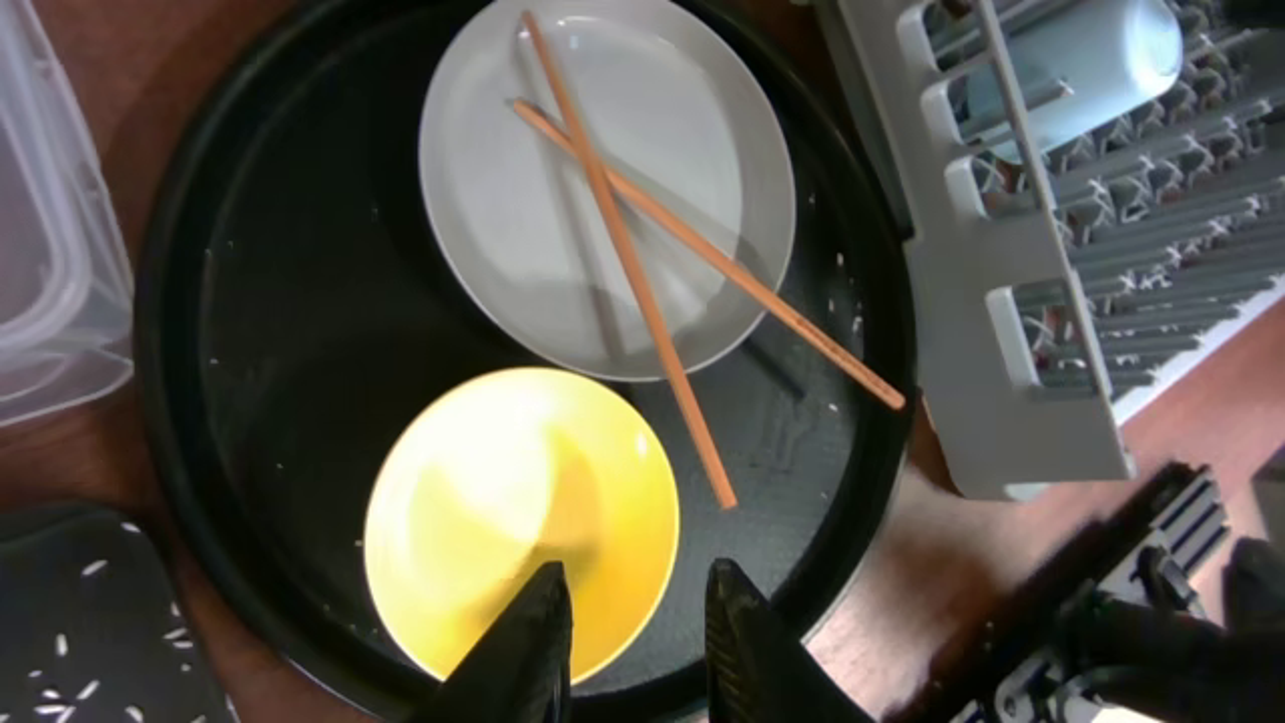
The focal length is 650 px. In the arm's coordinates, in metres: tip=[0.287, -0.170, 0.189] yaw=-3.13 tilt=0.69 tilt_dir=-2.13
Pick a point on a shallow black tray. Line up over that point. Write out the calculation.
Shallow black tray: at (314, 328)
Where the gripper would land: (449, 488)
Error right in the picture ~ -0.054 m
Error up in the picture ~ 0.064 m
Picture right, in the arm's axes = (cos(yaw), sin(yaw)) = (cos(-3.13), sin(-3.13)) = (-1.000, -0.012)
Picture up, in the arm's axes = (-sin(yaw), cos(yaw)) = (0.012, -1.000)
Move = error right * picture right + error up * picture up = -0.054 * (-1.000, -0.012) + 0.064 * (0.012, -1.000) = (0.055, -0.063) m
Target = tip + move = (0.287, -0.170) + (0.055, -0.063) = (0.342, -0.233) m
Length of the move = sqrt(0.055**2 + (-0.063)**2) = 0.084 m
Lined up before the move (within 0.02 m)? 0.084 >= 0.02, so no
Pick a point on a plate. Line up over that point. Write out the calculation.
Plate: at (675, 111)
Where the gripper would land: (449, 488)
Error right in the picture ~ 0.104 m
Error up in the picture ~ 0.188 m
Picture right, in the arm's axes = (cos(yaw), sin(yaw)) = (cos(-3.13), sin(-3.13)) = (-1.000, -0.012)
Picture up, in the arm's axes = (-sin(yaw), cos(yaw)) = (0.012, -1.000)
Move = error right * picture right + error up * picture up = 0.104 * (-1.000, -0.012) + 0.188 * (0.012, -1.000) = (-0.102, -0.189) m
Target = tip + move = (0.287, -0.170) + (-0.102, -0.189) = (0.185, -0.359) m
Length of the move = sqrt((-0.102)**2 + (-0.189)**2) = 0.215 m
Lined up before the move (within 0.02 m)? 0.215 >= 0.02, so no
